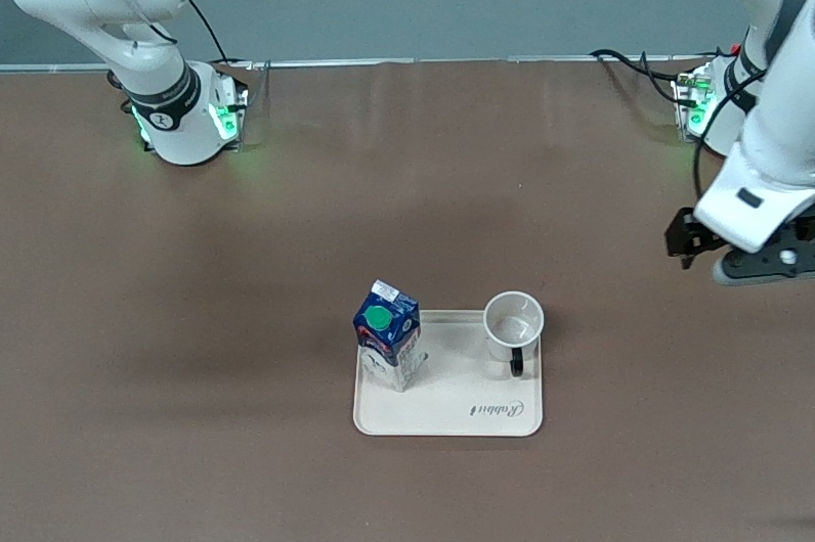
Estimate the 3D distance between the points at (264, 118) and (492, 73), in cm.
45.8
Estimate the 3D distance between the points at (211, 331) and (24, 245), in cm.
40.4
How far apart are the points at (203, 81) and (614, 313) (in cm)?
84.9
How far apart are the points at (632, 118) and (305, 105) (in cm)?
63.9
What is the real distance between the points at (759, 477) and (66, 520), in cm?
108.5
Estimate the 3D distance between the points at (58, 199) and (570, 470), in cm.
106.0
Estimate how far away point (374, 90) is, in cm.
132.4
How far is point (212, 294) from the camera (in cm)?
119.4
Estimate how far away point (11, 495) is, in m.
1.073
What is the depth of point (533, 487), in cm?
105.7
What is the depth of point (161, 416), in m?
1.114
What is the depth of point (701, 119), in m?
1.265
